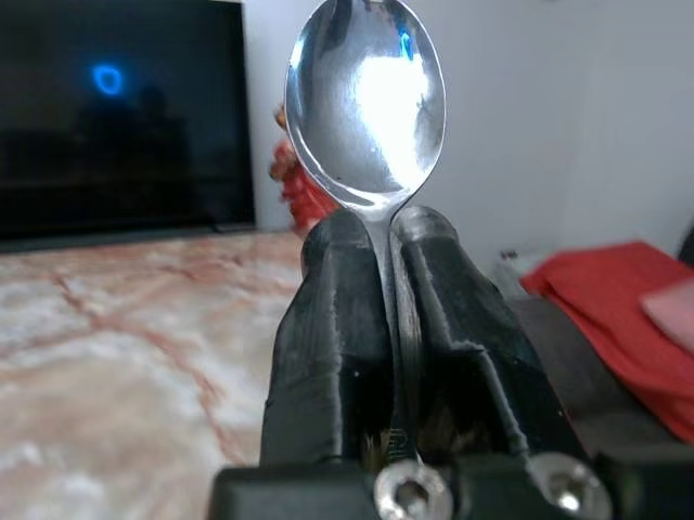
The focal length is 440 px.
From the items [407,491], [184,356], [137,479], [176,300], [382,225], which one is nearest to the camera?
[407,491]

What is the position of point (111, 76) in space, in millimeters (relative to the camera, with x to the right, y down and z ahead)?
(-434, -329, 800)

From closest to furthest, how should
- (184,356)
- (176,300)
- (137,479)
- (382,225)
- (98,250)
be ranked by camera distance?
(382,225), (137,479), (184,356), (176,300), (98,250)

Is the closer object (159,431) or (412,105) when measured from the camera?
(412,105)

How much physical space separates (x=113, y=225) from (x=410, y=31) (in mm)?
916

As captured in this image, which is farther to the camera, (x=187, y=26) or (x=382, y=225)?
(x=187, y=26)

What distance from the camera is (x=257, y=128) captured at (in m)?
0.893

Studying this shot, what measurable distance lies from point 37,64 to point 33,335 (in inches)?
22.78

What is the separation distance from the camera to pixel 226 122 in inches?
34.15

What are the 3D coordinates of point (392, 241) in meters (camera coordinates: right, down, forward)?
(0.009, -0.003, 0.086)

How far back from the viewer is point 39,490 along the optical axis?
0.272m

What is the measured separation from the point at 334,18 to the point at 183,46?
83.7cm

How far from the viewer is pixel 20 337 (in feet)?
1.483

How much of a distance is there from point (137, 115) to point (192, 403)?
2.177ft

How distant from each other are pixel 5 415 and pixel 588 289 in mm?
917

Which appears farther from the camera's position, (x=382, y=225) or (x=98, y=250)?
(x=98, y=250)

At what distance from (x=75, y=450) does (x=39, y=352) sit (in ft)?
0.556

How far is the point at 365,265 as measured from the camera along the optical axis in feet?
0.236

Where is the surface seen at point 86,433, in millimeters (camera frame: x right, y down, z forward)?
(-192, 131, 320)

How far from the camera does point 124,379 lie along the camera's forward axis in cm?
38.6

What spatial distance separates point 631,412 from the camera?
2.521 ft

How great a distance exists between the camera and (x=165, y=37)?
2.615 ft

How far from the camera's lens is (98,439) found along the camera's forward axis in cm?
31.5
